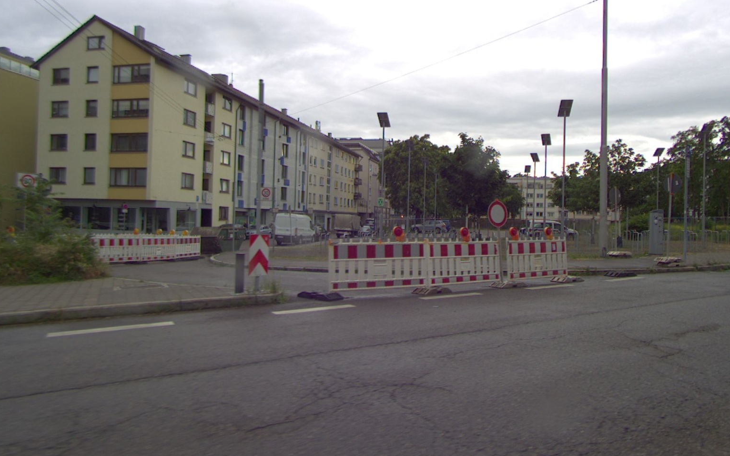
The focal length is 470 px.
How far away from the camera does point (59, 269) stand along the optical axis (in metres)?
11.1

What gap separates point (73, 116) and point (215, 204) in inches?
552

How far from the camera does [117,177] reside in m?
39.5

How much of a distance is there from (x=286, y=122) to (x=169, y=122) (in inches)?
884

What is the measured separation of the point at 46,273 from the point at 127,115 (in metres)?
31.8

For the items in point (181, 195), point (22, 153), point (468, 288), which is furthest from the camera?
point (22, 153)

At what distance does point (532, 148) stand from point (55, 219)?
31.4 metres

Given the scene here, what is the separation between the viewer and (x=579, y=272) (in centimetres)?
1309

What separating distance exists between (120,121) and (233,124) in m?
13.1

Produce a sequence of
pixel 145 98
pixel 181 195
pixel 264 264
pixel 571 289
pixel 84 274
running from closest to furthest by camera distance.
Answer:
1. pixel 264 264
2. pixel 571 289
3. pixel 84 274
4. pixel 145 98
5. pixel 181 195

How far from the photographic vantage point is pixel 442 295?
9979mm

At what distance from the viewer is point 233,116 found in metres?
50.1

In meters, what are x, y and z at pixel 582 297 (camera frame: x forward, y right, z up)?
(8.70, 4.02, -1.23)

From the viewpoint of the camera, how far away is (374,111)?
22790mm

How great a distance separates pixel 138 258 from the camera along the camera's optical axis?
759 inches

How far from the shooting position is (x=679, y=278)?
36.9ft

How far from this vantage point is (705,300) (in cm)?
850

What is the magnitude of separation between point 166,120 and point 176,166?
3.81 meters

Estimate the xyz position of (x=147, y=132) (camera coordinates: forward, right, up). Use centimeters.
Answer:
(3799, -1756, 746)

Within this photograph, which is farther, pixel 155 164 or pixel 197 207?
pixel 197 207

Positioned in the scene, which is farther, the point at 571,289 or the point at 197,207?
the point at 197,207

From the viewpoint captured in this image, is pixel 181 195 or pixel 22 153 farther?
pixel 22 153

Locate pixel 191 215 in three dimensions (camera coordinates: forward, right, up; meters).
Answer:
(44.38, -16.32, 1.21)
